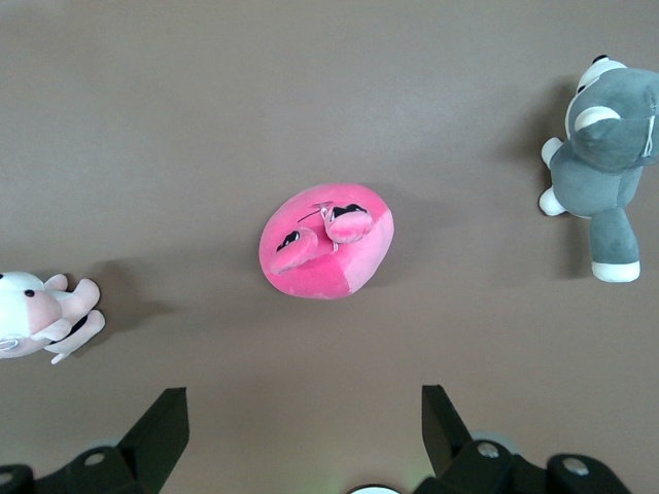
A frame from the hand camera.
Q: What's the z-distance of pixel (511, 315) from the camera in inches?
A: about 25 in
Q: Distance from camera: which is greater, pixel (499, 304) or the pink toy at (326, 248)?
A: pixel (499, 304)
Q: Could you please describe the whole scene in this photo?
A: Several soft plush toys lie spread out on a plain greyish-brown surface: a white and pale pink one at the left, a bright pink rounded one in the middle, and a grey-blue and white one at the upper right. Two black gripper fingers reach in from the bottom edge, with nothing between them but a small part of a white round object at the very edge.
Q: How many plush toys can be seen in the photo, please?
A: Three.
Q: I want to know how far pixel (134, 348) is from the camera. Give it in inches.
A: about 26 in
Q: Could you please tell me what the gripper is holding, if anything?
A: Nothing; it appears empty.
